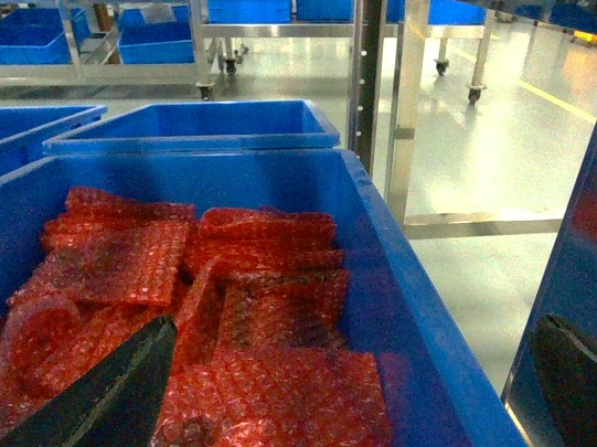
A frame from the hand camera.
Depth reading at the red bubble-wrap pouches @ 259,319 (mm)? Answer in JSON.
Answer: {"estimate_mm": 367}
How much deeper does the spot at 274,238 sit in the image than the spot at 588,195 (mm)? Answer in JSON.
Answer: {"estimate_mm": 261}
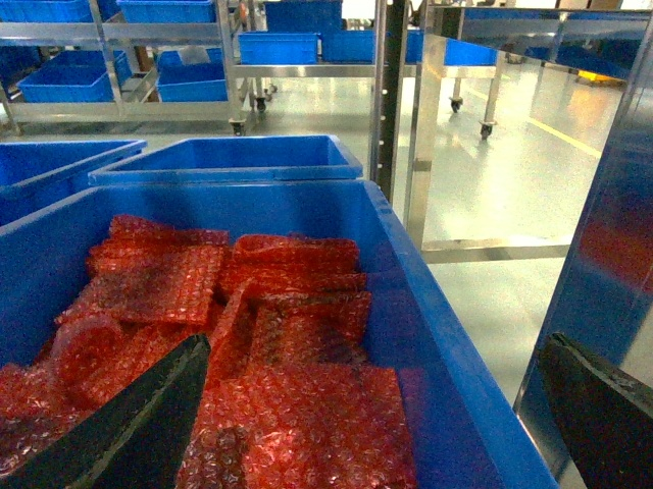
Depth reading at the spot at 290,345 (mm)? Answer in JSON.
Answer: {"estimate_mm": 352}
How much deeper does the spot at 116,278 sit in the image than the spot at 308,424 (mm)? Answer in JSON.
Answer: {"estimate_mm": 183}
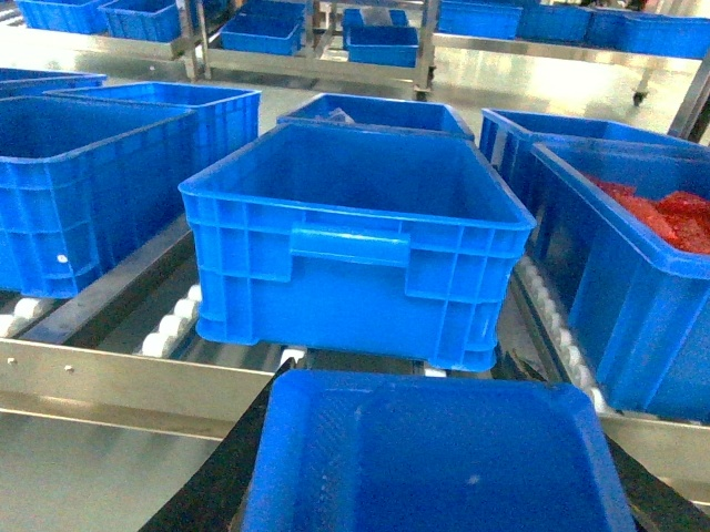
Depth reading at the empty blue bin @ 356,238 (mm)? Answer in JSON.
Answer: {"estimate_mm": 376}
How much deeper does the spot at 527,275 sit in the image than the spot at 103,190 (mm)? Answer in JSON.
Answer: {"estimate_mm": 133}
